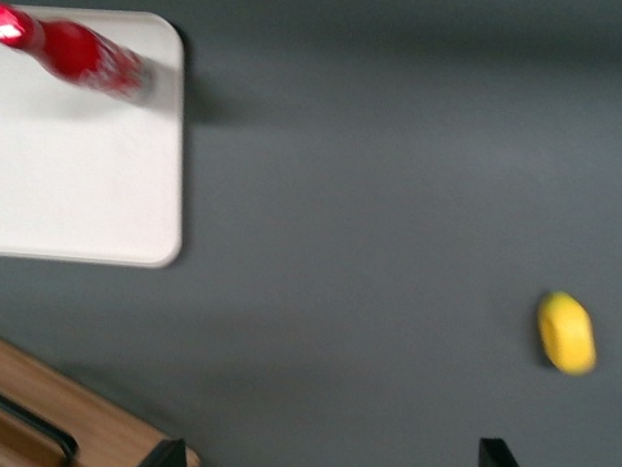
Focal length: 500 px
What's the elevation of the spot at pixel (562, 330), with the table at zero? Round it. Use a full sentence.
Measured up from the table, the spot at pixel (562, 330) is at 2 inches.

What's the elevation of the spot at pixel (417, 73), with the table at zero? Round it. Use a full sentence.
Measured up from the table, the spot at pixel (417, 73) is at 0 inches.

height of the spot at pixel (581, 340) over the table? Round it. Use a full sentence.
The spot at pixel (581, 340) is 2 inches above the table.

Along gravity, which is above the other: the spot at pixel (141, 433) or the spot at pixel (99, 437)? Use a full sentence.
The one that's higher is the spot at pixel (99, 437).

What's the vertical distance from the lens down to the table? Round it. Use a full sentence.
The lens's height over the table is 22 inches.

